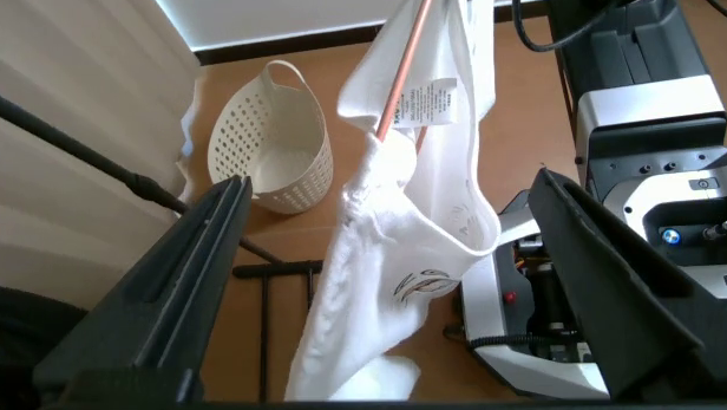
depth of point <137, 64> about 1.10 metres
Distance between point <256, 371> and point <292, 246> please about 0.41 metres
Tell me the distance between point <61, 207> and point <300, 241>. about 0.66 metres
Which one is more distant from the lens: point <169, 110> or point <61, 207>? point <169, 110>
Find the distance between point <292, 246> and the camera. about 1.31 metres
